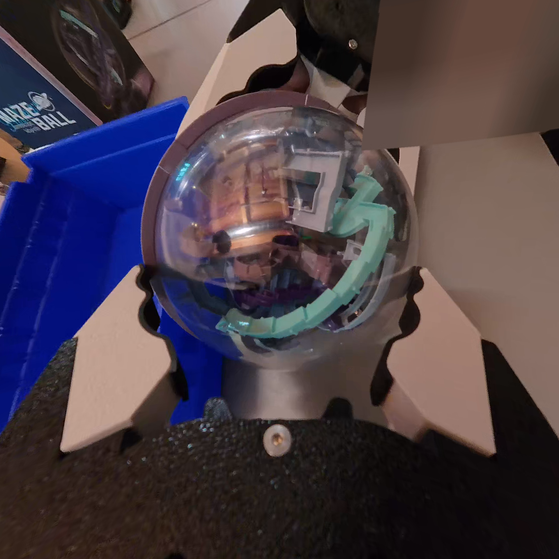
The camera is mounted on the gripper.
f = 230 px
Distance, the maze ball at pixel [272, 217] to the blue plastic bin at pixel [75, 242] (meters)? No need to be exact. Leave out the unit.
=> 0.31
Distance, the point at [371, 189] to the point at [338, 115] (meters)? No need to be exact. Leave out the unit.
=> 0.04
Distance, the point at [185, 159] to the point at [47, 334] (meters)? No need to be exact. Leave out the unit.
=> 0.27
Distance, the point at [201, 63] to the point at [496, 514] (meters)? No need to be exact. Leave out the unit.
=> 0.57
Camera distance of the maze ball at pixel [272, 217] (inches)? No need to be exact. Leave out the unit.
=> 4
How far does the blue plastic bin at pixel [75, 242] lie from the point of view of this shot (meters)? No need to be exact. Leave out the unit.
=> 0.29
